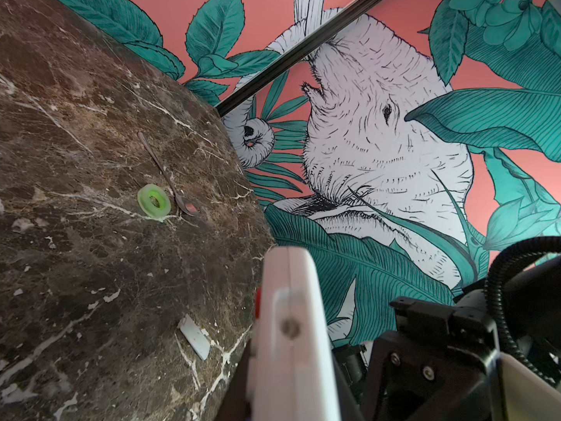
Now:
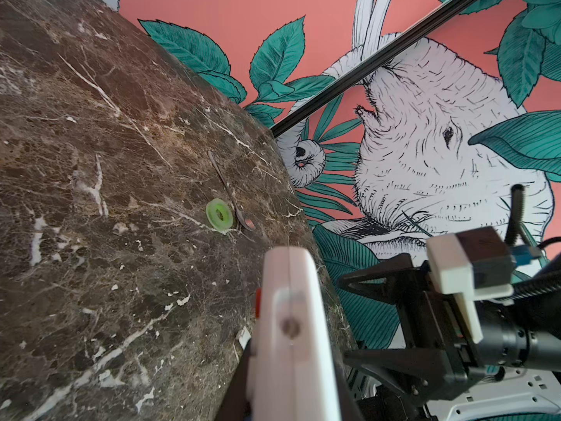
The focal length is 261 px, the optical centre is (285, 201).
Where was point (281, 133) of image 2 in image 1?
[227, 112]
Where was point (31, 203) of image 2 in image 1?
out of view
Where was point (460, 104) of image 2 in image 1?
[397, 81]
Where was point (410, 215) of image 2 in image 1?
[355, 190]
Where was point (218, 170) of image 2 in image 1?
[152, 153]
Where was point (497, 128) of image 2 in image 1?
[429, 105]
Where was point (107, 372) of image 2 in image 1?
[13, 386]
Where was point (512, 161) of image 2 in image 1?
[441, 136]
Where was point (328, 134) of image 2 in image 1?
[276, 112]
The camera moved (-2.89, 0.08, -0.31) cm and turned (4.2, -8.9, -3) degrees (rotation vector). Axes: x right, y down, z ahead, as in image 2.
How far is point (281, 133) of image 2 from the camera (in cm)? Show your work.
Same point in image 1: (227, 112)
Lens distortion: small, but non-square pixels can throw off triangulation
Depth ~ 99.5 cm
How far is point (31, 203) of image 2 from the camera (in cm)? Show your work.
Same point in image 1: out of view, so can't triangulate
Depth ~ 21.7 cm
